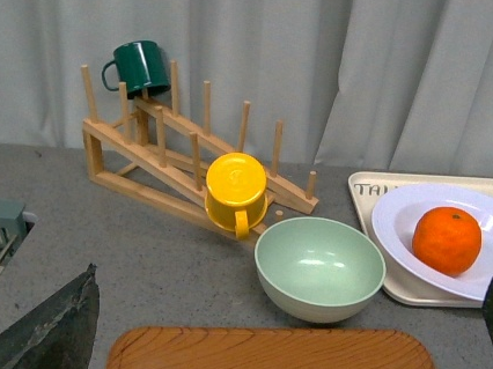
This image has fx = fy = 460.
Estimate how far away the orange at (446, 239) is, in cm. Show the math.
Real span ≈ 7.7 cm
Endpoints: (433, 267), (462, 209)
Apparent span = √((462 − 433)² + (267 − 209)²) = 65 px
Depth = focal length × real span / apparent span = 460 × 7.7 / 65 = 54.5 cm
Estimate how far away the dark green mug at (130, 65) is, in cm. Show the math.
Real span ≈ 7.1 cm
Endpoints: (124, 44), (139, 93)
Apparent span = √((139 − 124)² + (93 − 44)²) = 51 px
Depth = focal length × real span / apparent span = 460 × 7.1 / 51 = 64.0 cm
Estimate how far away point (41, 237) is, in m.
0.578
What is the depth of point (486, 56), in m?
0.654
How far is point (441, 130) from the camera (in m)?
0.720
